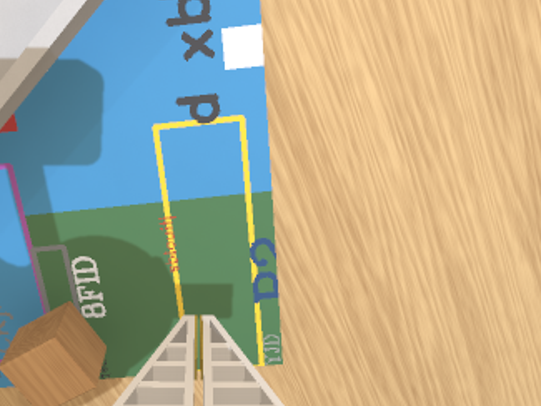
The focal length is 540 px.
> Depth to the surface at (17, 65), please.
About 7in.
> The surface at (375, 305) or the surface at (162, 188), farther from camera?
The surface at (375, 305).
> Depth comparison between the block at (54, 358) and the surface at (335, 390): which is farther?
The surface at (335, 390).
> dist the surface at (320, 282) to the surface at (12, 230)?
About 6in.
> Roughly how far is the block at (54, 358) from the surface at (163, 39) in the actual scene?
About 6in.
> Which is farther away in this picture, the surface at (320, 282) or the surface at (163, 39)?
The surface at (320, 282).
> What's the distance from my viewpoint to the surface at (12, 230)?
About 10in.
